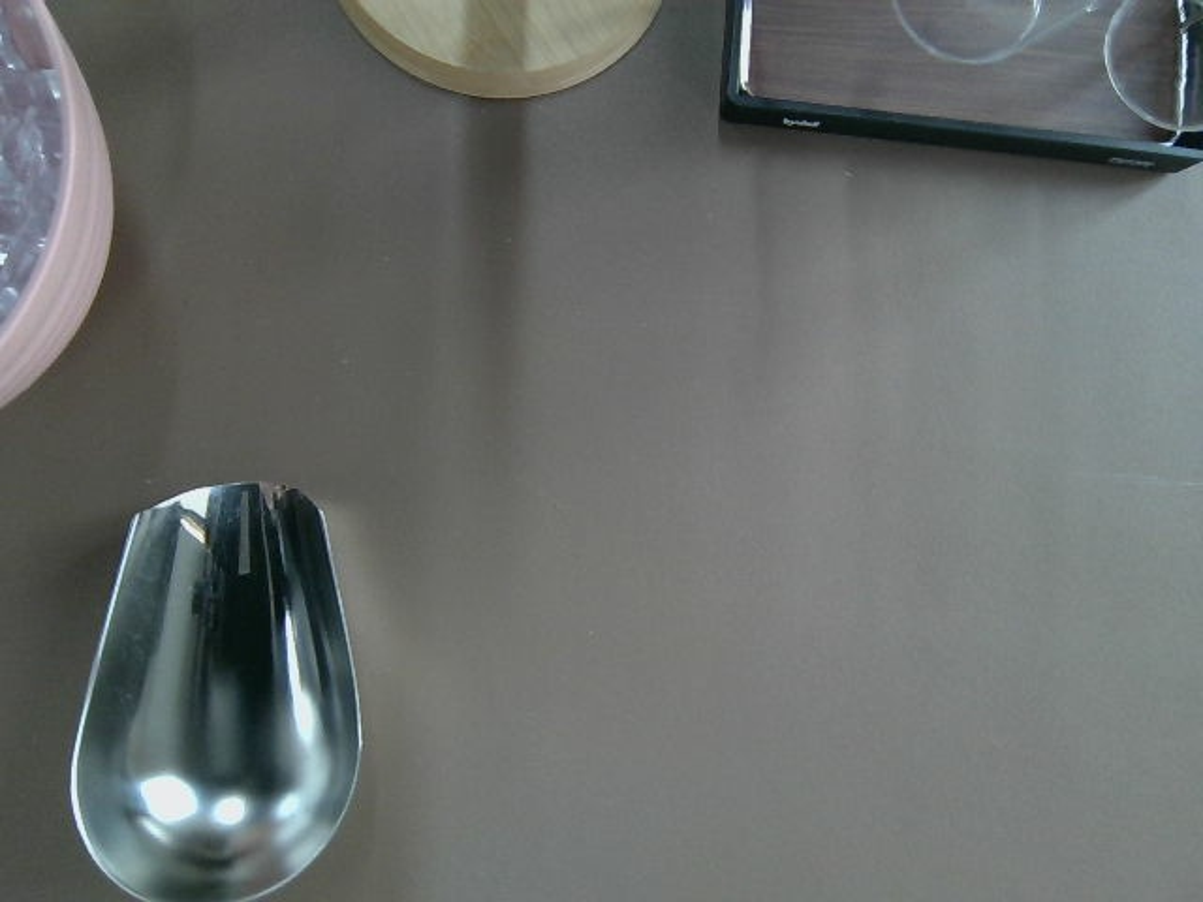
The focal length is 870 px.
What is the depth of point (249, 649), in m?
0.311
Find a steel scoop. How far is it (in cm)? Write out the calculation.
Location: (215, 765)
Endpoints: (87, 692), (356, 692)
Size in the image = 356 - 87 = 269 px
Physical size: about 9.0 cm
Depth = focal length * physical size / size in the image = 870 * 9.0 / 269 = 29.1 cm
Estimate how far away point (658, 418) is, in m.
0.353
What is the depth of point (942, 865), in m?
0.346
